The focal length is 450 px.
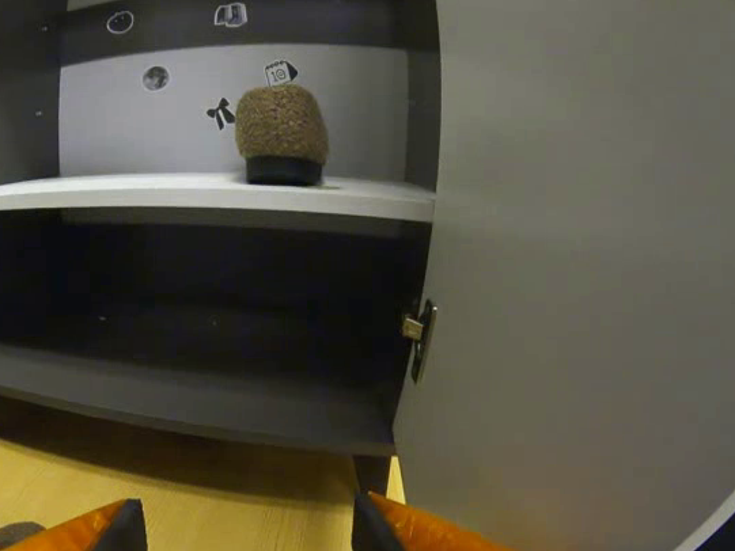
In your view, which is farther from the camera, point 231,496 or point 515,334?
point 231,496

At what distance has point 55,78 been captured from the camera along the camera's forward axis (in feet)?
1.478

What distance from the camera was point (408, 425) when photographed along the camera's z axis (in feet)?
0.914

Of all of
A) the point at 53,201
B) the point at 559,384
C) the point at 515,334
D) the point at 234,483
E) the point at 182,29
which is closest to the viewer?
the point at 559,384

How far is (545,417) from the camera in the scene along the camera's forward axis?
0.134 meters

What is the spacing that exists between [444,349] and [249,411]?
17.8cm

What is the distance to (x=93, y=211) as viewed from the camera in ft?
1.714

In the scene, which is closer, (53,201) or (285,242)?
(53,201)

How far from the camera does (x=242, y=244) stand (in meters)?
0.551

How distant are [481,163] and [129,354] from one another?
37.4 centimetres

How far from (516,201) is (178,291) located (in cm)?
51.0

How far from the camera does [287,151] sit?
282 millimetres

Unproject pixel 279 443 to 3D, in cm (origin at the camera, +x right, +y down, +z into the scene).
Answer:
(-6.2, 14.3, 29.9)

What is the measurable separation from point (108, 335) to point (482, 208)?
41.4 cm

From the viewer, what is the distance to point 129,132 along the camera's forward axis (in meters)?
0.504

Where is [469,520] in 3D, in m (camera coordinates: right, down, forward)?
(0.054, 0.120, 0.163)

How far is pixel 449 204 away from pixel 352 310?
0.347m

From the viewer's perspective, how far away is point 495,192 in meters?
0.191

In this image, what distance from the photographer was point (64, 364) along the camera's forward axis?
33.4 cm

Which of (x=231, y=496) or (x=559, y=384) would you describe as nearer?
(x=559, y=384)

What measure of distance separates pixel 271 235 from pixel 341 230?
0.302 feet

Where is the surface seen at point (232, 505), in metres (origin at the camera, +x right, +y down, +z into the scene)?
(-0.115, 0.247, 0.340)

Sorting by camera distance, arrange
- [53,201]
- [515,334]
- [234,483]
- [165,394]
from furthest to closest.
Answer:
[234,483], [165,394], [53,201], [515,334]
